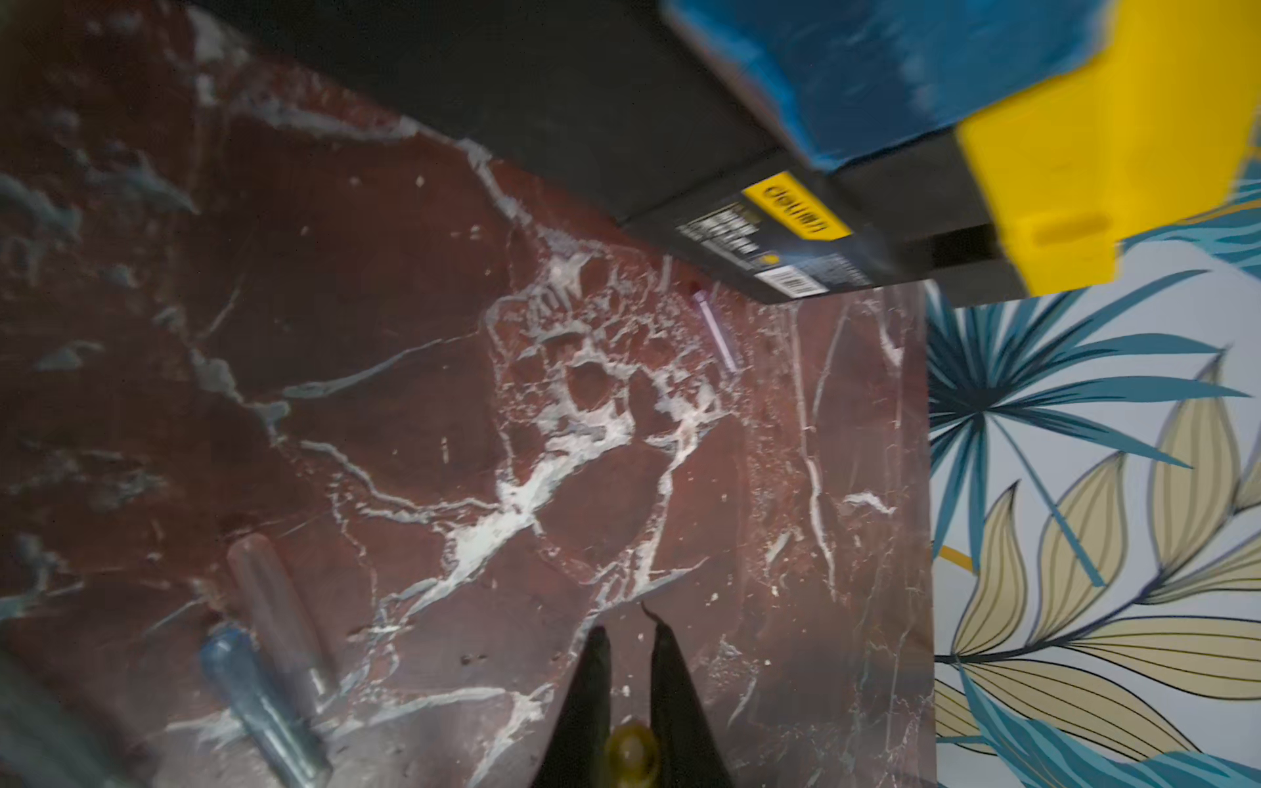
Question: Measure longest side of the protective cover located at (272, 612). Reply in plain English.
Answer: At full length, the protective cover located at (272, 612) measures close to 49mm.

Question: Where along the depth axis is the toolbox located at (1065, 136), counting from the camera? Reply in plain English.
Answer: The camera depth at the toolbox located at (1065, 136) is 99mm.

